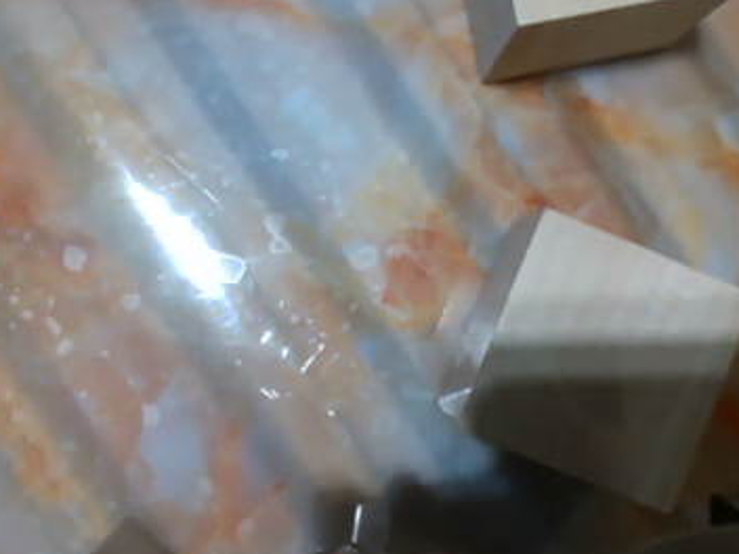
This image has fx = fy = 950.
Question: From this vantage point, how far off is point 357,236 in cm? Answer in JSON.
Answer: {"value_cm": 29.1}

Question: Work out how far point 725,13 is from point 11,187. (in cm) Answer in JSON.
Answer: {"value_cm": 22.5}

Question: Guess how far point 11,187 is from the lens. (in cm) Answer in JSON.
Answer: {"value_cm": 28.6}

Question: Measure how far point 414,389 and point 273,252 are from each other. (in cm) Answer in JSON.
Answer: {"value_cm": 6.0}

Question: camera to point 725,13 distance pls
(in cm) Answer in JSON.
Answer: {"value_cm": 29.8}

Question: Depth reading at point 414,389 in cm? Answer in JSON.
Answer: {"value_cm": 29.1}

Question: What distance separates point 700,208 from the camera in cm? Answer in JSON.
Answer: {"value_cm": 29.7}

